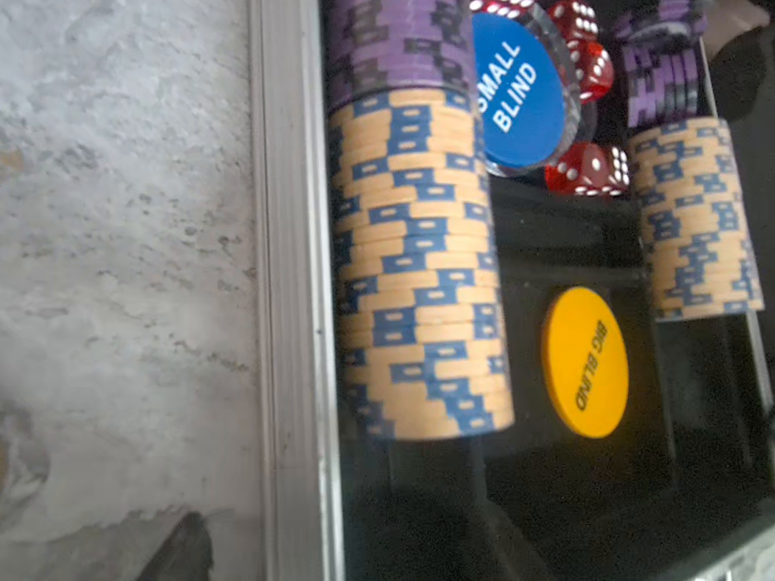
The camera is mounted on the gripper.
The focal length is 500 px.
In the approach direction, what's the distance between the fingertips and the yellow disc marked BIG BLIND seen at <582, 341>? Use a full sentence.
In the gripper's forward direction, the gap from the tips to the yellow disc marked BIG BLIND seen at <582, 341> measures 74 mm.

How far must the arm move sideways so the gripper is aligned with the yellow disc marked BIG BLIND seen at <582, 341>? Use a full sentence.
Seen from the wrist camera, the yellow disc marked BIG BLIND seen at <582, 341> is offset from the fingertips by 81 mm to the right.

